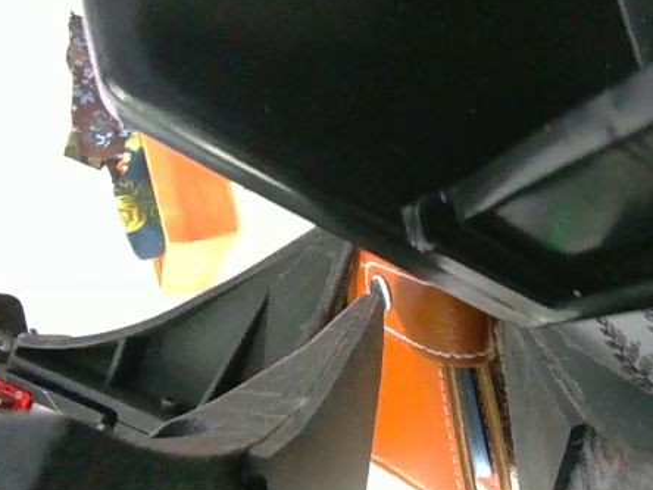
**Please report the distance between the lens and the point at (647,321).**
Approximately 4.2 in.

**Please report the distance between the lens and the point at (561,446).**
Approximately 2.9 in.

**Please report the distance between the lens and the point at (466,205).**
Approximately 2.8 in.

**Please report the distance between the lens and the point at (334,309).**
Approximately 8.2 in.

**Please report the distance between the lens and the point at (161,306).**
Approximately 28.0 in.

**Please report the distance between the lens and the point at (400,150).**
Approximately 3.1 in.

